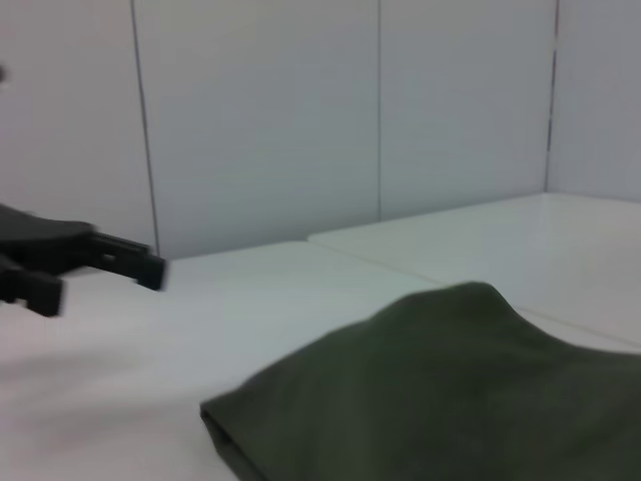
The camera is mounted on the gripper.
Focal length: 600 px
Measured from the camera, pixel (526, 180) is 1233 millimetres away.
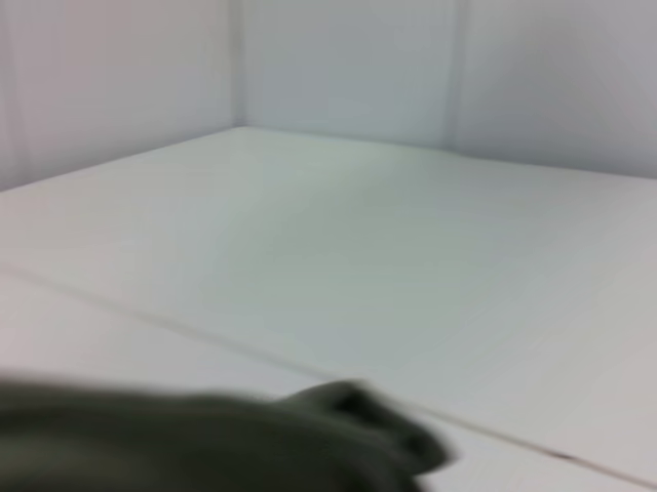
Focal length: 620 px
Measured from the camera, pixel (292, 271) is 551 millimetres away.
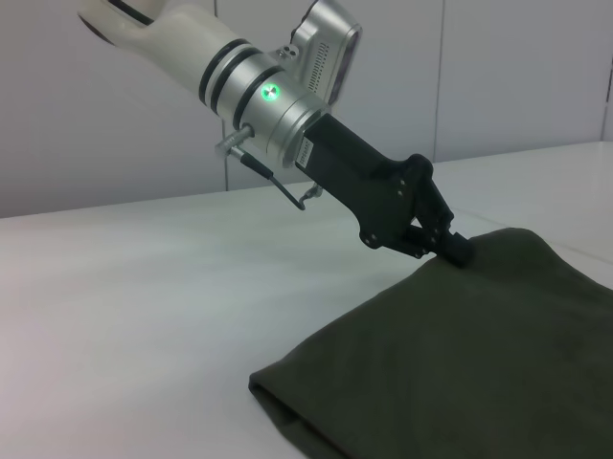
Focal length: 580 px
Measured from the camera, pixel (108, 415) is 337 millimetres away.
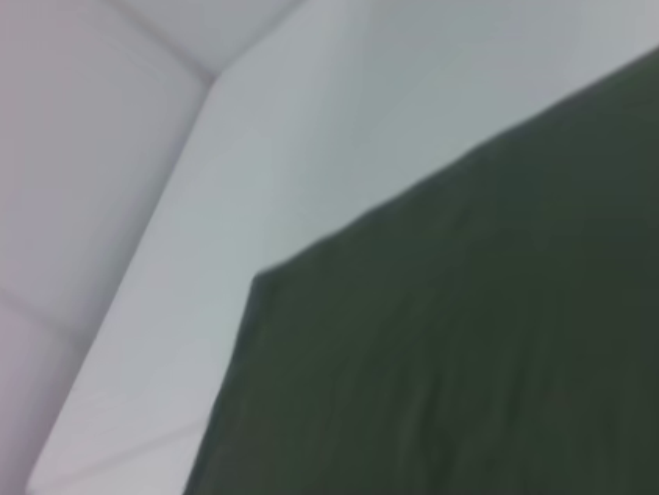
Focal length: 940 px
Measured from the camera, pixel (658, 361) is 380 millimetres away.
